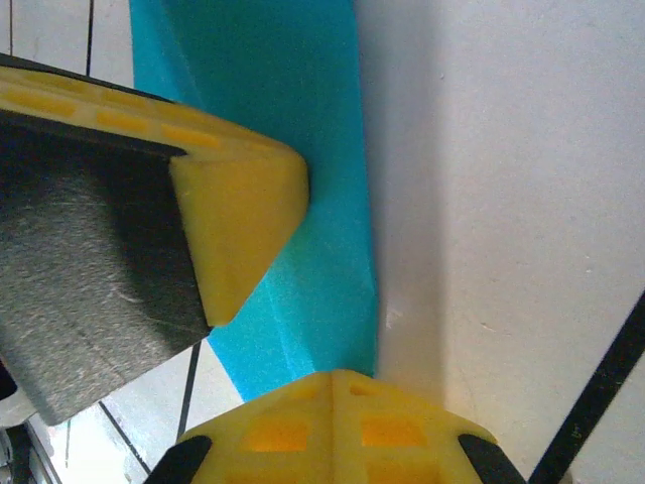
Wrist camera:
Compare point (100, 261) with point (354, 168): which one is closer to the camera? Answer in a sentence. Point (100, 261) is nearer the lens.
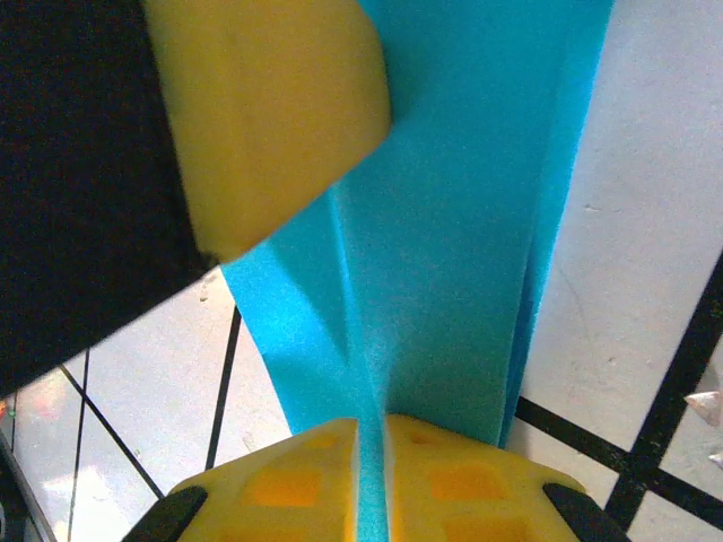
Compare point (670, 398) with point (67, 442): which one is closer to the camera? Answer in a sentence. Point (670, 398) is nearer the lens.
